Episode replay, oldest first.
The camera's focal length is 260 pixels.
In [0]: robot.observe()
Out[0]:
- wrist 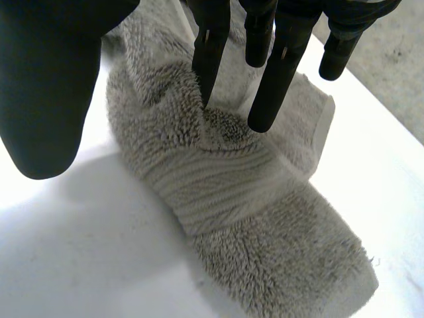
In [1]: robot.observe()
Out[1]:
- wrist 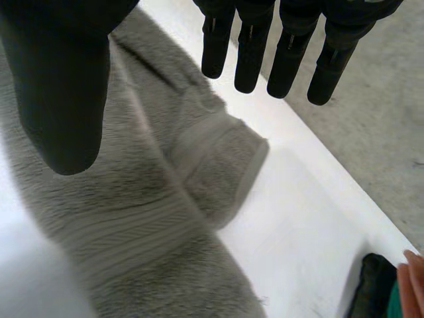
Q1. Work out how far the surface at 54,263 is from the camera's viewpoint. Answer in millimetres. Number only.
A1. 148

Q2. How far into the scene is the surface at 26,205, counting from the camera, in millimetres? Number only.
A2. 158

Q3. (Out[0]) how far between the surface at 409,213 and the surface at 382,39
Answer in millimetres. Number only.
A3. 399

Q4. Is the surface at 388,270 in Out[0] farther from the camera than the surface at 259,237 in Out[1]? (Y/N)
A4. N

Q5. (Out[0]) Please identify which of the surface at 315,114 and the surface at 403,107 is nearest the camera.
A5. surface at 315,114

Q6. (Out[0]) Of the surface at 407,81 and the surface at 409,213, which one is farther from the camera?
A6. surface at 407,81

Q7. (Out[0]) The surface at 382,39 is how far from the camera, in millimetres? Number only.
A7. 515

